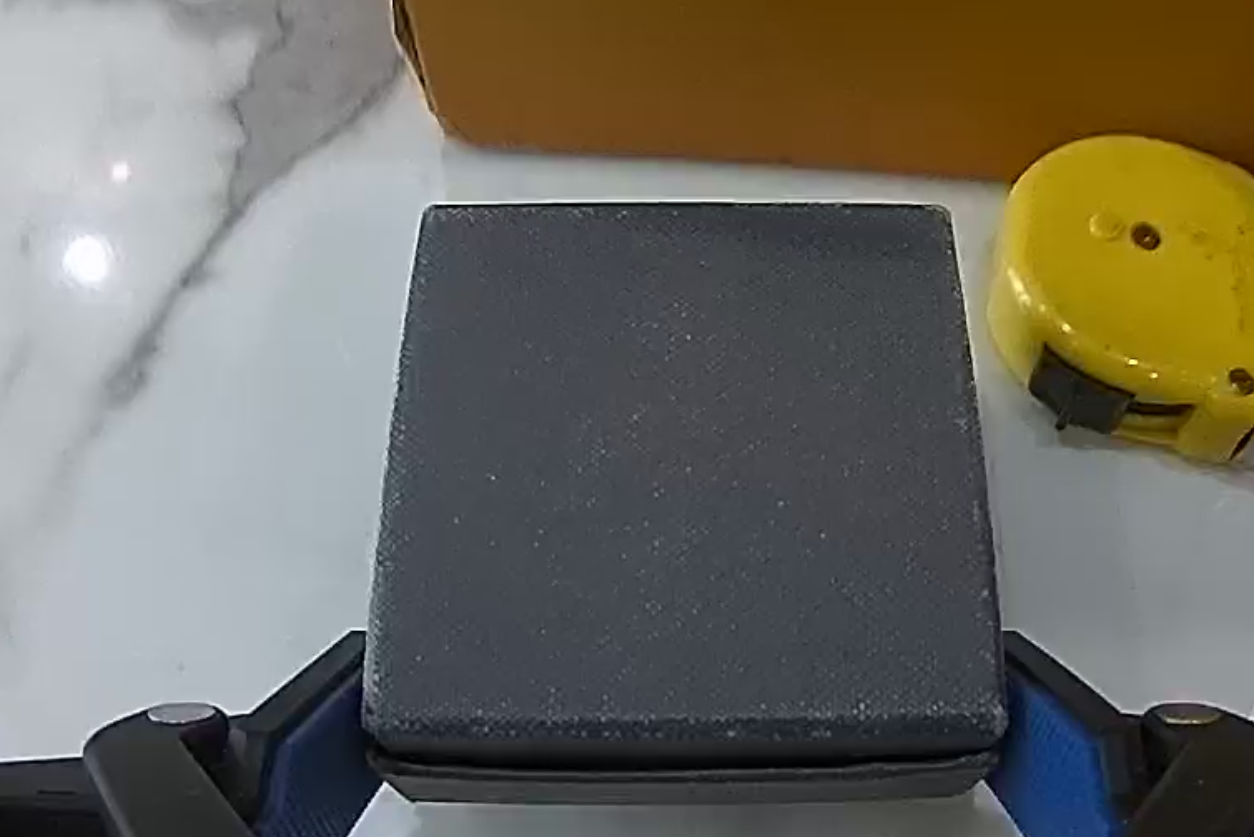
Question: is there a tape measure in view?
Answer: yes, on the right

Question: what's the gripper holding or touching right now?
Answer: a dark grey box

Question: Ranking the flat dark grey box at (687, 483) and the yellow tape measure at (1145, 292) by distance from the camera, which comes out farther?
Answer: yellow tape measure

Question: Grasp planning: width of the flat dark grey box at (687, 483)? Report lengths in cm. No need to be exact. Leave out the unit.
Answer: 6

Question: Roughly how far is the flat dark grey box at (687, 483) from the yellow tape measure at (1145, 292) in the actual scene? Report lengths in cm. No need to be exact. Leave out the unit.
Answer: 10

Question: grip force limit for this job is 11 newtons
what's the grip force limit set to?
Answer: 11 newtons

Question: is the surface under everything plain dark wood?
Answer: no, it's white with grey marbling

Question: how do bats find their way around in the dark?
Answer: most bats use echolocation, making sounds and listening for the echoes.

